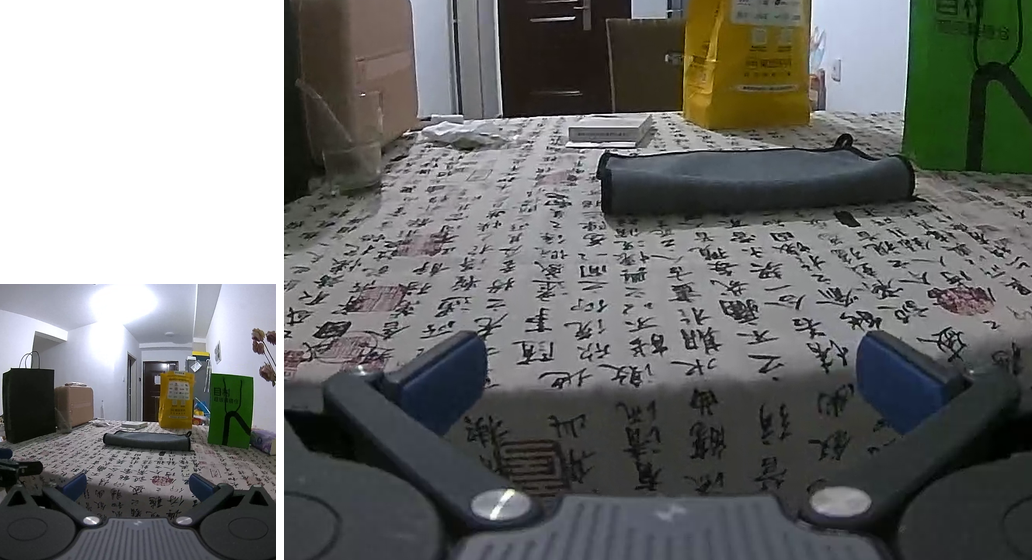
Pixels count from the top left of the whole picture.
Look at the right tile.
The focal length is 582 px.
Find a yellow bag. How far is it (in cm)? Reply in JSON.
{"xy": [750, 36], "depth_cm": 82.4}
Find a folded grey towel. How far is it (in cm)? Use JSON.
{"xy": [755, 182], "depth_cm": 51.0}
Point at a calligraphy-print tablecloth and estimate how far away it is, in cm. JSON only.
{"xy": [644, 289], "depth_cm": 36.6}
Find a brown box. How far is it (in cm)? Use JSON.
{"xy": [363, 61], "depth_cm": 63.6}
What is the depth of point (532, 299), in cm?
35.0
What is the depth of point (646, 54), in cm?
155.6
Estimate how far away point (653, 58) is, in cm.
155.9
